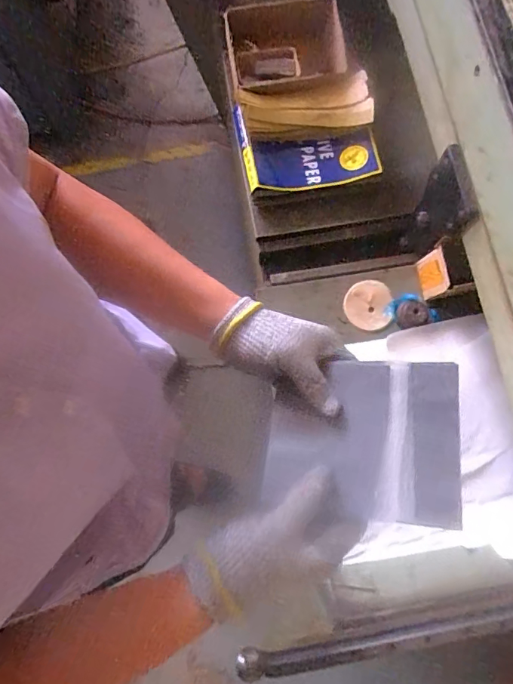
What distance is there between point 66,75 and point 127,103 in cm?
23.4

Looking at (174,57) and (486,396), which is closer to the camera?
(486,396)

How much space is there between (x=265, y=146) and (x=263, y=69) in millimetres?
187

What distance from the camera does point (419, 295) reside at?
968 millimetres

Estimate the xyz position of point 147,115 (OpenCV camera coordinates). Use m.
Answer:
(-0.411, -0.855, 1.706)

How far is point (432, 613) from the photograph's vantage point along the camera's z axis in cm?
77.5

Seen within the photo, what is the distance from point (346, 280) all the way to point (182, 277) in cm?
65.1

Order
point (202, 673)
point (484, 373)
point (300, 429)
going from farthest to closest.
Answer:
point (202, 673) > point (484, 373) > point (300, 429)

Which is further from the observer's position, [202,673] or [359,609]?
[202,673]

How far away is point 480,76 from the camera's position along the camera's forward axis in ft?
2.332

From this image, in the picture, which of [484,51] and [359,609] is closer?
[484,51]

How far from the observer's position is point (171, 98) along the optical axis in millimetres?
1695

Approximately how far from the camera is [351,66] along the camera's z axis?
42.71 inches

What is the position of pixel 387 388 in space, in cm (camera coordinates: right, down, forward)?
(10.7, 3.8, 36.8)

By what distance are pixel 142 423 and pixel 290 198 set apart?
733mm

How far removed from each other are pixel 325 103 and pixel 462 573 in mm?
984

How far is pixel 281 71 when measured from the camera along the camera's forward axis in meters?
1.045

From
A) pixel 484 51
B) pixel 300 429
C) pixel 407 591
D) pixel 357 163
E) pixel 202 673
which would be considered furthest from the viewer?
pixel 202 673

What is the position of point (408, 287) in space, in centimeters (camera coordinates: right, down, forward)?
(33.1, -11.9, 98.4)

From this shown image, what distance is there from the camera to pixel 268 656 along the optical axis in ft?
2.409

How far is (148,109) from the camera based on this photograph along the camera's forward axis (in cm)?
170.0

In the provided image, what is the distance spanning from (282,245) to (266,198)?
0.113 m

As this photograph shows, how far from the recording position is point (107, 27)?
5.291 feet
